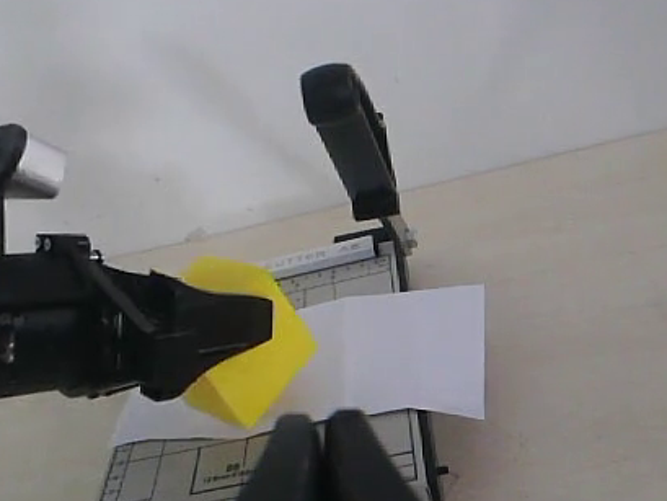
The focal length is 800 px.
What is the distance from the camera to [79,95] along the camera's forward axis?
0.651m

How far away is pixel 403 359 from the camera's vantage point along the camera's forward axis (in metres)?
0.455

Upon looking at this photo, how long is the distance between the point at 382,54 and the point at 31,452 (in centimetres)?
38.4

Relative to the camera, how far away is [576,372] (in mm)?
463

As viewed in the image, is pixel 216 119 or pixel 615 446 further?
pixel 216 119

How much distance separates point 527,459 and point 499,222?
0.234 m

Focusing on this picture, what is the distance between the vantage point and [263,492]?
3.62 inches

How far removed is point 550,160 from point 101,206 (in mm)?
388

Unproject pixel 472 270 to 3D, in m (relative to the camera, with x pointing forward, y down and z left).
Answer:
(0.572, 0.014, -0.098)

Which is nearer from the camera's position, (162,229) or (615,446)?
(615,446)

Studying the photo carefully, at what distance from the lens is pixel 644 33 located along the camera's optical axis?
614mm

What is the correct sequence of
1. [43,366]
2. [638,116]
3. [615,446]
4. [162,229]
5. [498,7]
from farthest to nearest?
[162,229] > [638,116] > [498,7] > [615,446] > [43,366]

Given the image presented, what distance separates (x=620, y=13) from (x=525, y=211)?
16.0cm

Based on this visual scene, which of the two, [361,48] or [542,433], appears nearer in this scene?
[542,433]

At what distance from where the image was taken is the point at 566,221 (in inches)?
23.27

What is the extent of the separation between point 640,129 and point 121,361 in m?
0.483

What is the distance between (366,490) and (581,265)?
48.0cm

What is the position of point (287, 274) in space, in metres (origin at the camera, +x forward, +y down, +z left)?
(0.559, 0.017, 0.032)

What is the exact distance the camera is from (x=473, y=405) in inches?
16.15

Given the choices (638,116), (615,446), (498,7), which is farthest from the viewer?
(638,116)

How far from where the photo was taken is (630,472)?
1.307 ft

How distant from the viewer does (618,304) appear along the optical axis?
1.643ft

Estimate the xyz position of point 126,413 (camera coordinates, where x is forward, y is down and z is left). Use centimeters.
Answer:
(48.1, 9.8, 12.4)
